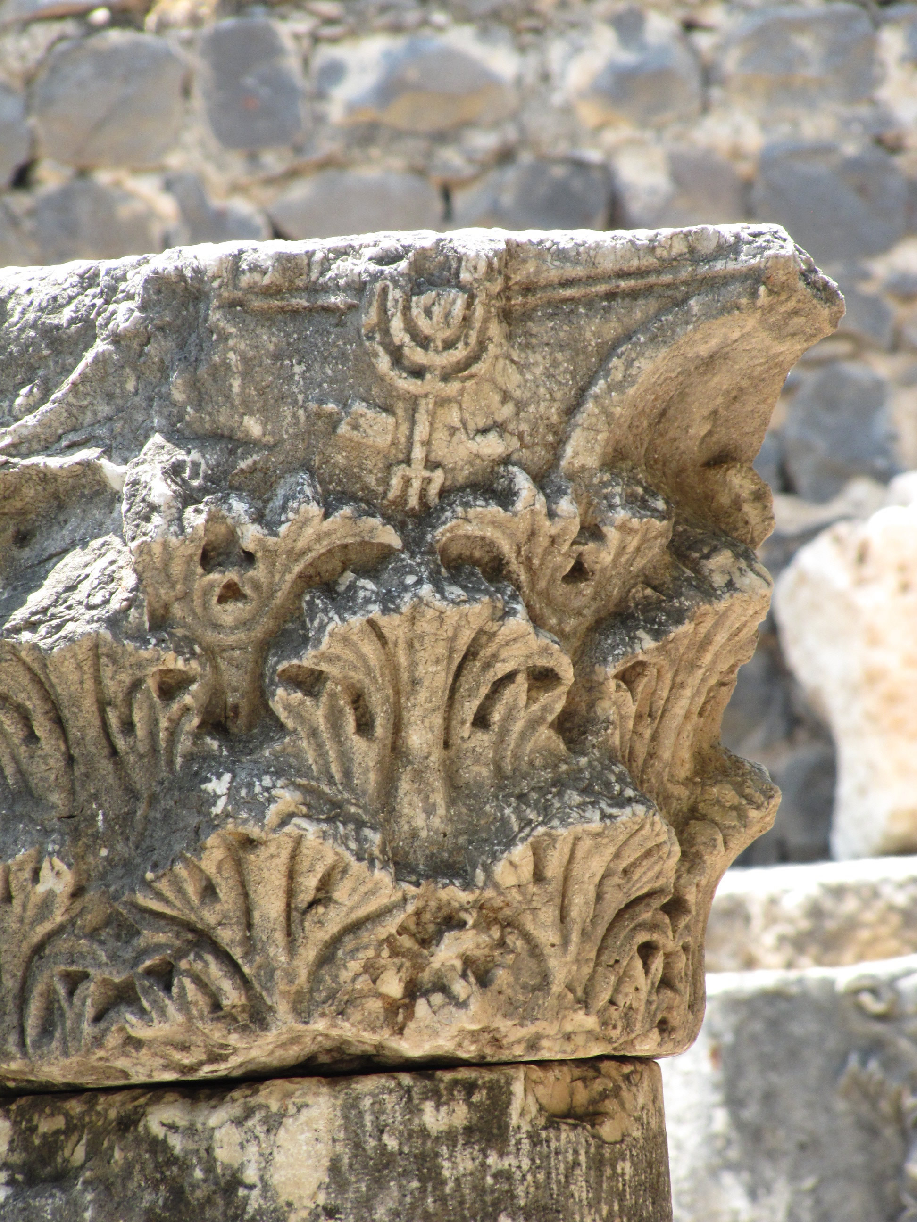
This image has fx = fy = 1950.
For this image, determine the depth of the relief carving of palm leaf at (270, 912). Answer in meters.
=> 1.54m.
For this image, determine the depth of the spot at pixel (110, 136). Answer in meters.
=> 3.06m.
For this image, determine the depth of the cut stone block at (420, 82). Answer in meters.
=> 3.02m.
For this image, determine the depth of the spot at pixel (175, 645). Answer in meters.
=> 1.55m.
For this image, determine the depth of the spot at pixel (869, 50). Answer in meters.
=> 3.04m.
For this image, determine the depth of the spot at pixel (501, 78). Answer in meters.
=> 3.04m.
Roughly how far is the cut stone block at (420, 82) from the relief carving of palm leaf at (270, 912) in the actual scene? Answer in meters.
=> 1.82m.
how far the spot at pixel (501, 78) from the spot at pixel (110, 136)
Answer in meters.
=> 0.62m.
